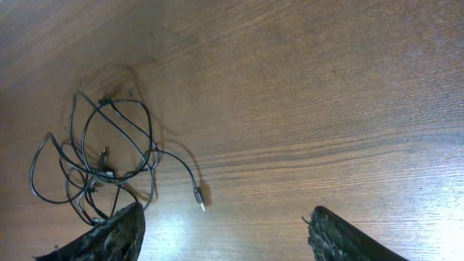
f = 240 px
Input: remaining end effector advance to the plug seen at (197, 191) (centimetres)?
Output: 20.3 centimetres
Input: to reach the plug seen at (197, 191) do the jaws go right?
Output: no
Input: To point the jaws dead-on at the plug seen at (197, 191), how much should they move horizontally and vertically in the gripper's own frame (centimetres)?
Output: left: 4.9 centimetres; down: 15.4 centimetres
